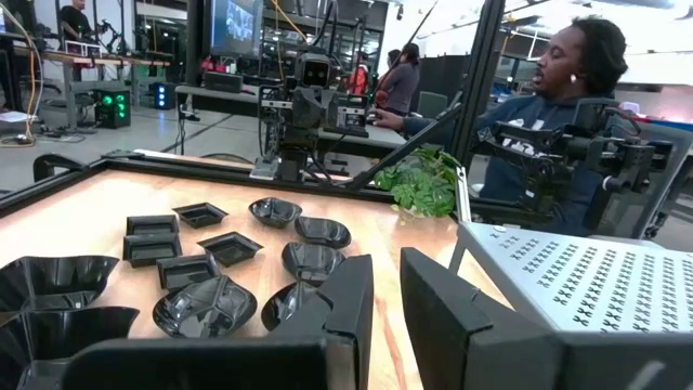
- checking depth order, the glossy black plate at (275, 211) or the perforated tray nearer the camera?
- the perforated tray
- will need to grip the glossy black plate at (275, 211), how wide is it
In cm, please. Round it. Say it as you would aloud.
- eight centimetres
